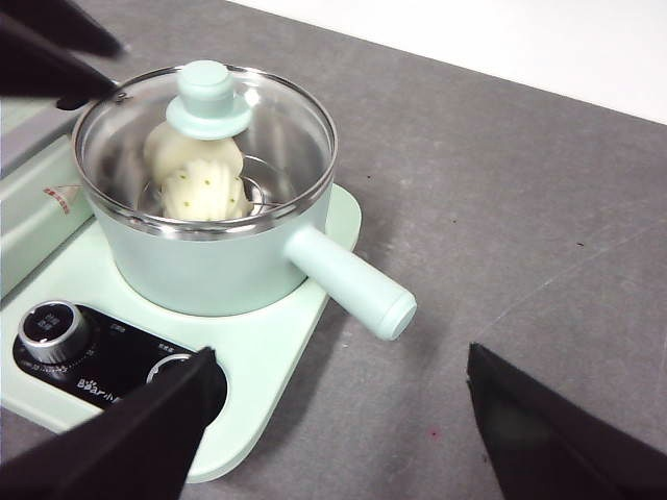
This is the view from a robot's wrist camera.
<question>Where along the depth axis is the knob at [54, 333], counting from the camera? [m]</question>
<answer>About 0.269 m.</answer>
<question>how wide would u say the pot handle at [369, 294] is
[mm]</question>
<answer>Around 27 mm, I'd say.</answer>
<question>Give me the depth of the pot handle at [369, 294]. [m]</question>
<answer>0.258 m, roughly.</answer>
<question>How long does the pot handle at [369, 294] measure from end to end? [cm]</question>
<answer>Best guess, 8.4 cm.</answer>
